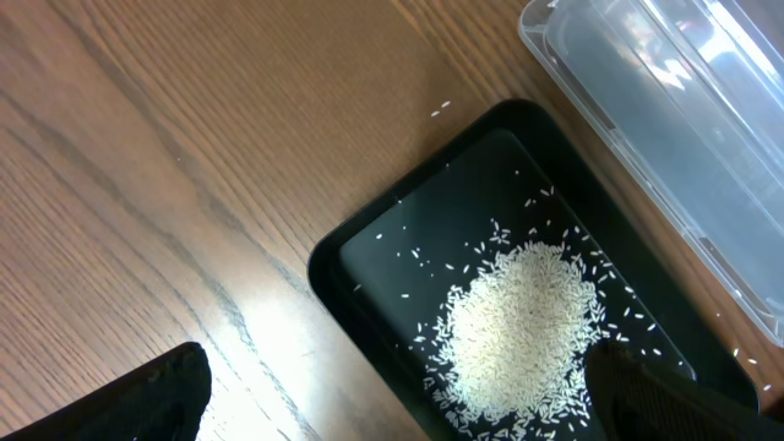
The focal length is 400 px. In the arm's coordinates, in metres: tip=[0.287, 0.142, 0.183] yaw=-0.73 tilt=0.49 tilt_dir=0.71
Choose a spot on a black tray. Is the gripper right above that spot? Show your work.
Black tray: at (510, 158)
Going straight down, the gripper lands at: (375, 276)
Gap right in the picture ≈ 0.098 m
Gap up in the picture ≈ 0.086 m
Picture right, in the arm's axes = (cos(yaw), sin(yaw)) = (cos(-0.73), sin(-0.73)) = (0.745, -0.667)
Picture up, in the arm's axes = (-sin(yaw), cos(yaw)) = (0.667, 0.745)
Move = gap right × picture right + gap up × picture up = 0.098 × (0.745, -0.667) + 0.086 × (0.667, 0.745) = (0.130, -0.001) m
Target = tip + move = (0.287, 0.142) + (0.130, -0.001) = (0.417, 0.141) m
Length of the move = √(0.130² + (-0.001)²) = 0.130 m
Lined up (within 0.02 m)? 0.130 ≥ 0.02, so no
